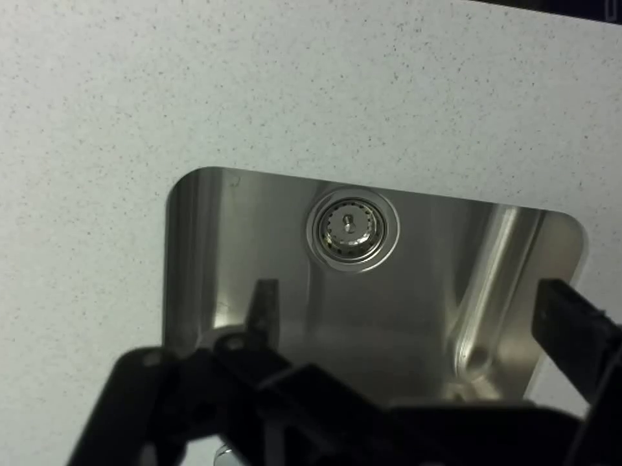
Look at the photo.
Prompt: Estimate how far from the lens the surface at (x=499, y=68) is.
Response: 36.9 cm

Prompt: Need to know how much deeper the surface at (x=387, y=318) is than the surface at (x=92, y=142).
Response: 25.4 cm

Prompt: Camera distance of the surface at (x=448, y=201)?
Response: 57.2 cm

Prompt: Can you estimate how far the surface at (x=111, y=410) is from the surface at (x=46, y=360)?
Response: 44.7 cm

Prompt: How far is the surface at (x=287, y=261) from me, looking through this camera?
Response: 61.0 cm

